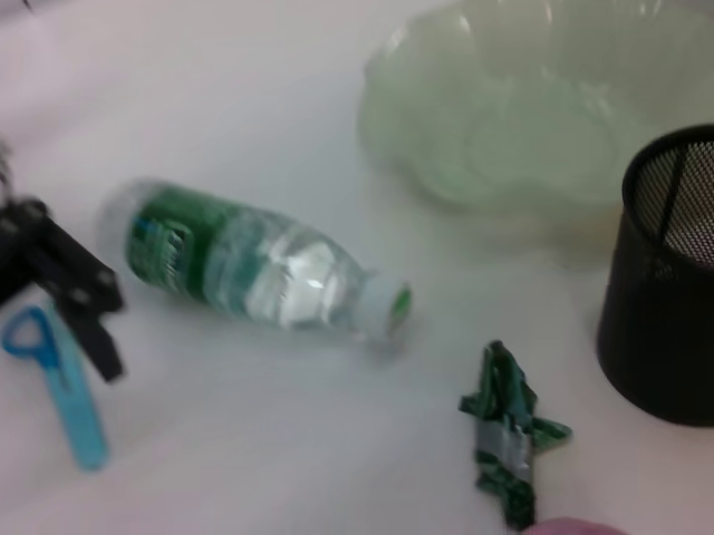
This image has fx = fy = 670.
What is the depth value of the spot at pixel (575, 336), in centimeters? I'd estimate 33.9 centimeters.
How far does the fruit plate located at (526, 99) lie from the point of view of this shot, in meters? Roughly 0.459 meters.
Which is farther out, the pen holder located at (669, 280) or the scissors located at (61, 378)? The scissors lies farther out.
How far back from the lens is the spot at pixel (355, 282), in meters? About 0.329 meters from the camera.
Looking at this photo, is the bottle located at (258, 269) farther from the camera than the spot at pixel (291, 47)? no
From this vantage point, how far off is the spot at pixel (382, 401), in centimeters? Roughly 33.0 centimeters from the viewpoint.
